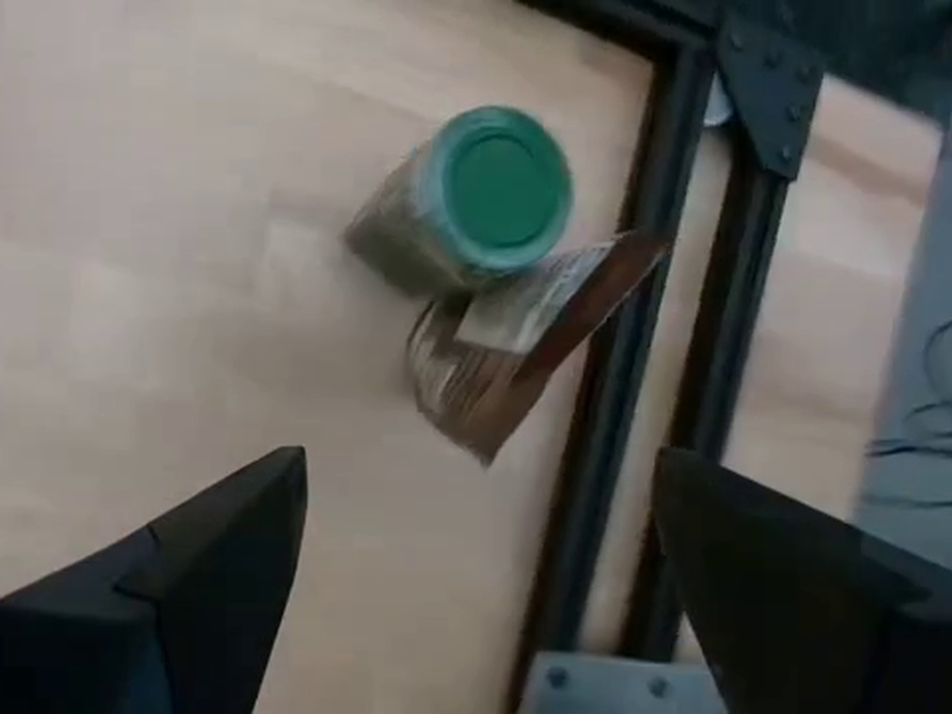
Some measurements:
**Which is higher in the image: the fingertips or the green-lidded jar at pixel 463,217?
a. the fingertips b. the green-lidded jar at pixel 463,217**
b.

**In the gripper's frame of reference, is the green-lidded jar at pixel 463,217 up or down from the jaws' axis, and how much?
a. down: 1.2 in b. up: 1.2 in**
b.

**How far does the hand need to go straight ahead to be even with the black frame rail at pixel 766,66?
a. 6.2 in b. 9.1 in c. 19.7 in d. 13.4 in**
b.

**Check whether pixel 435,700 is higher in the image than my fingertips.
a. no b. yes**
a.

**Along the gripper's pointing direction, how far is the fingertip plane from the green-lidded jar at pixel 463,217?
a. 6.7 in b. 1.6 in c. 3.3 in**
c.

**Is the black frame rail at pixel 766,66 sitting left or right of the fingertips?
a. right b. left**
a.

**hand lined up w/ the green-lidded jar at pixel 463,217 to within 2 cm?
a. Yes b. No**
b.

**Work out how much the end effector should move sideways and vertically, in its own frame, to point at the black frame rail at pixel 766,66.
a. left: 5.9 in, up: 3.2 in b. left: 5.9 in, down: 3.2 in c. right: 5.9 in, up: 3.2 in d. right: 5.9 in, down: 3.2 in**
c.

